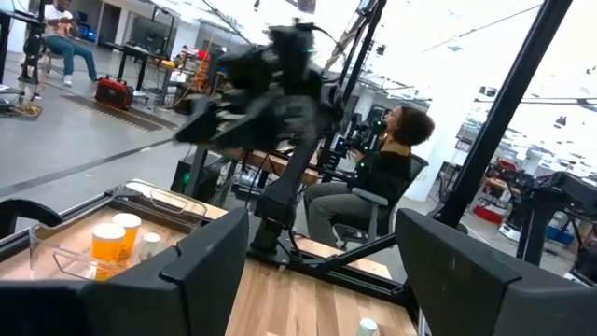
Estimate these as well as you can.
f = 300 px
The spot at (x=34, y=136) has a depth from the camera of 9.8 feet.
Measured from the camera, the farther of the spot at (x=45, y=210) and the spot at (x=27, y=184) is the spot at (x=27, y=184).
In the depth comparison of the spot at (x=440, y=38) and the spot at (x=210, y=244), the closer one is the spot at (x=210, y=244).
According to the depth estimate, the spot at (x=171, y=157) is 12.4 feet from the camera.
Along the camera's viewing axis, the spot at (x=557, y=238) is 15.3 feet out.
